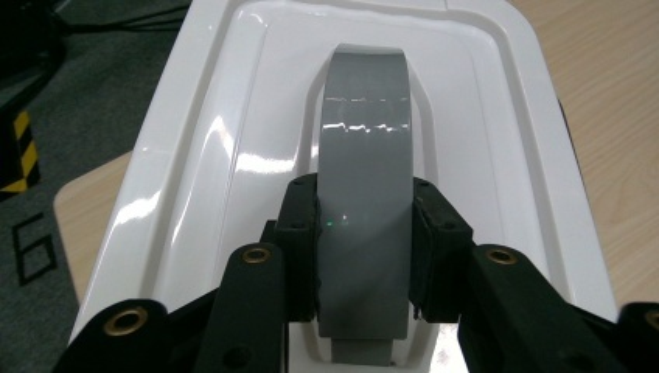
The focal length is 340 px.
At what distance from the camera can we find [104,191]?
0.386 m

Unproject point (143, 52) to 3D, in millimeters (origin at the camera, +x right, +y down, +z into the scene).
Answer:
(-739, -536, 1332)

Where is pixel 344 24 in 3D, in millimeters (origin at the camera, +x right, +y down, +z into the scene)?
(7, -80, 166)

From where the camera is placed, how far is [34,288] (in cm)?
98.1

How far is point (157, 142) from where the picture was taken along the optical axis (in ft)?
0.366

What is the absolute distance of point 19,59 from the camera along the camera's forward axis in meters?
1.286

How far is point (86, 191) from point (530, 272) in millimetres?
456

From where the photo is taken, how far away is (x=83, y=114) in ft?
4.023

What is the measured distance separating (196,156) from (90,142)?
52.29 inches

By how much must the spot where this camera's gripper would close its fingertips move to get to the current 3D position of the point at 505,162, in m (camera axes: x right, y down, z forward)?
(0.061, -0.017, 0.021)

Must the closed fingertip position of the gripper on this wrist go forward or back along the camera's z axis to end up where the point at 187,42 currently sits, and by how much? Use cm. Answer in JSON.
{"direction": "forward", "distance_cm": 2.5}

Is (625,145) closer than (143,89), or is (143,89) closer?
(625,145)

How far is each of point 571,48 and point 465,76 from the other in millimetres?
394

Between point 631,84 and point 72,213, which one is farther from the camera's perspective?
point 631,84

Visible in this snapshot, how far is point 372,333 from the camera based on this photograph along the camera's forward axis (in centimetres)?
8.8

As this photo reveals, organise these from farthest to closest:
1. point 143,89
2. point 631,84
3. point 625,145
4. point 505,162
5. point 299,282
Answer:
point 143,89, point 631,84, point 625,145, point 505,162, point 299,282

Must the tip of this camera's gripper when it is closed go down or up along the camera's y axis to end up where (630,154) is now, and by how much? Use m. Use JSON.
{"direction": "up", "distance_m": 0.043}

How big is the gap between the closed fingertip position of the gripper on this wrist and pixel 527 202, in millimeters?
65

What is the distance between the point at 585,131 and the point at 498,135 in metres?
0.334

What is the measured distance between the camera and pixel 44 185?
111.6 centimetres

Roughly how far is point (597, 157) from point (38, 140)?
1.574m

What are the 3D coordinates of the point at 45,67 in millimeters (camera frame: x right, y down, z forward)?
(-1116, -469, 1318)

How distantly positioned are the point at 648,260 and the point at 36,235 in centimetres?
142.5

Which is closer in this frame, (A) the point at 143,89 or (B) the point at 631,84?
(B) the point at 631,84

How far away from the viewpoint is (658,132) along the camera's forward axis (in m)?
0.380

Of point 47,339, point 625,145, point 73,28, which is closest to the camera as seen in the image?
point 625,145

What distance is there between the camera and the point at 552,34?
17.53 inches
